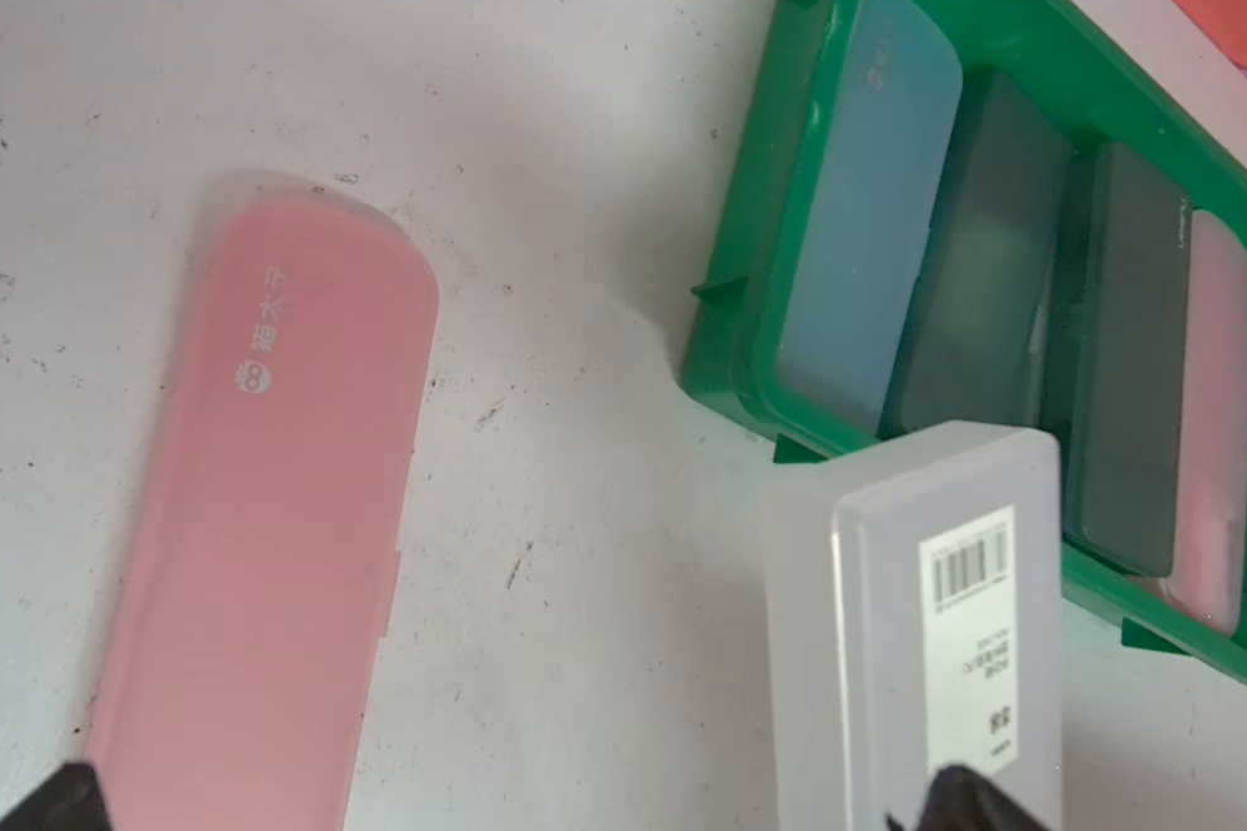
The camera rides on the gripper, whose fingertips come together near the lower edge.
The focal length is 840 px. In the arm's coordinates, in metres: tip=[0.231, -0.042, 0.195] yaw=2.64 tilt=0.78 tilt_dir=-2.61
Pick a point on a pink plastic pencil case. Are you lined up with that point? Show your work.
Pink plastic pencil case: at (258, 589)
Where the gripper would land, going straight down: (251, 631)
Gap right in the picture ~ 0.002 m
Gap up in the picture ~ 0.011 m
Picture right, in the arm's axes = (cos(yaw), sin(yaw)) = (cos(2.64), sin(2.64)) = (-0.877, 0.481)
Picture up, in the arm's axes = (-sin(yaw), cos(yaw)) = (-0.481, -0.877)
Move = gap right * picture right + gap up * picture up = 0.002 * (-0.877, 0.481) + 0.011 * (-0.481, -0.877) = (-0.007, -0.009) m
New position = tip + move = (0.231, -0.042) + (-0.007, -0.009) = (0.224, -0.051) m
Length of the move = sqrt((-0.007)**2 + (-0.009)**2) = 0.011 m
Lined up (within 0.02 m)? 0.011 < 0.02, so yes
